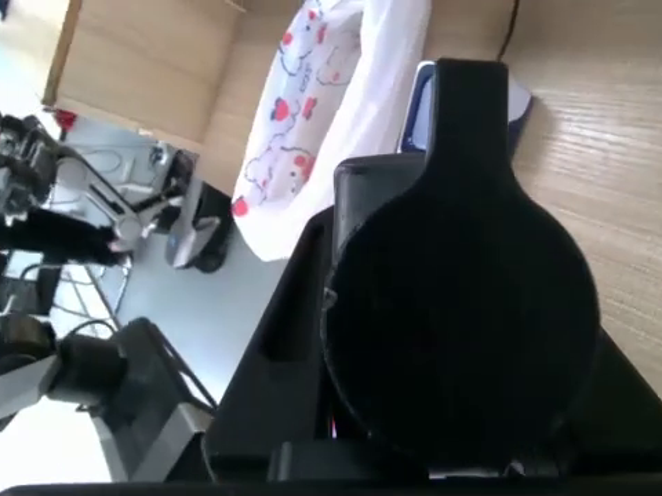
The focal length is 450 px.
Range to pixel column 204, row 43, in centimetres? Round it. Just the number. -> 88
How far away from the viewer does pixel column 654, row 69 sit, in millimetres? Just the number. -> 333
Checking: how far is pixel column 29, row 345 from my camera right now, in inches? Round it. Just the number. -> 21
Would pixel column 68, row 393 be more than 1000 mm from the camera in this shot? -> No.
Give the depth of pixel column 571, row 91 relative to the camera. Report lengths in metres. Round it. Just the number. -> 0.38
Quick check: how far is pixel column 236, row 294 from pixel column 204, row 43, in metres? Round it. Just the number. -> 1.40
